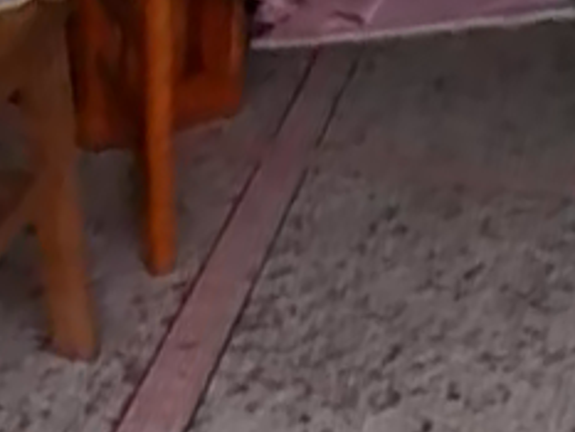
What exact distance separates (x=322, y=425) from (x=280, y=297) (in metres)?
0.222

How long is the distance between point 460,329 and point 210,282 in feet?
0.935

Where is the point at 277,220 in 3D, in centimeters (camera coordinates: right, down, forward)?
(-1.2, 0.6, 170.6)

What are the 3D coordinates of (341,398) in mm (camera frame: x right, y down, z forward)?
(54, 183, 1401)

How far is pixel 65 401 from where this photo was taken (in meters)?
1.405

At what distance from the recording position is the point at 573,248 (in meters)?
1.693

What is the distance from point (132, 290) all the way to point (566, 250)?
0.524 meters

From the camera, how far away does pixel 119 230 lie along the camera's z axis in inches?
67.98

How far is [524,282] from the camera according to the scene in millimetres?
1594

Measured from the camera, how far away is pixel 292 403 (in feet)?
4.620

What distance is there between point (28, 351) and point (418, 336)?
41.6 cm

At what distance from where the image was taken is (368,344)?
1485 millimetres

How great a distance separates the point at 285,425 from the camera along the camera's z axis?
138.0 centimetres

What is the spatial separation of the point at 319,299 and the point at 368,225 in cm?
17.0

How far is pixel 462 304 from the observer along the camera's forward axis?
1561mm

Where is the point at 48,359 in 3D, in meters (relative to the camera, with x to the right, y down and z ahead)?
(-0.251, 0.150, 1.444)

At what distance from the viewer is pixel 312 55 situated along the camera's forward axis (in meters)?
2.041

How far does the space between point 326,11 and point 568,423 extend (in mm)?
955
